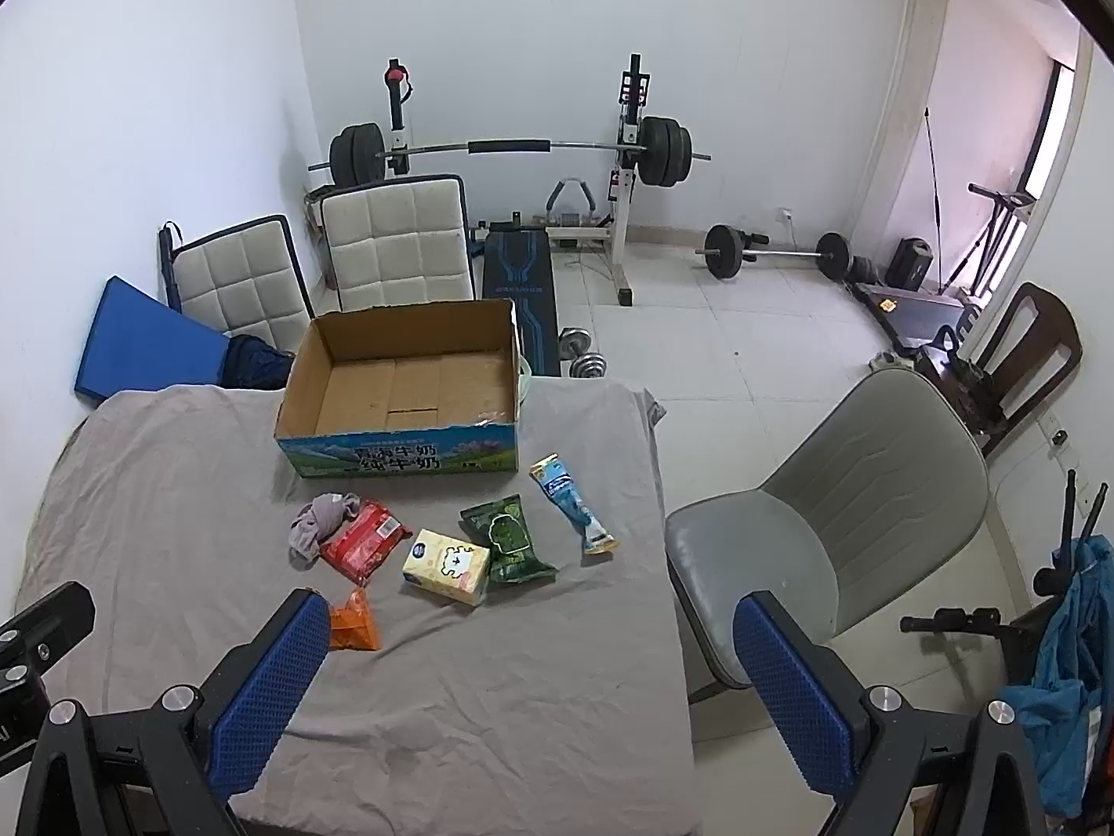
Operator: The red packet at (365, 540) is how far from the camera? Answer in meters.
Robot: 0.60 meters
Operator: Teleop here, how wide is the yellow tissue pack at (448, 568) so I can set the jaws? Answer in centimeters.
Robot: 7 centimeters
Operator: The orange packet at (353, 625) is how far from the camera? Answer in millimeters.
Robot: 520 millimeters
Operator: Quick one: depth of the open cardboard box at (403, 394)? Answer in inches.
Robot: 30 inches
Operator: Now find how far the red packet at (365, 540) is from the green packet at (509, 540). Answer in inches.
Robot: 8 inches
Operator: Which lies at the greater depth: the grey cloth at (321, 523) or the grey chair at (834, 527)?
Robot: the grey chair
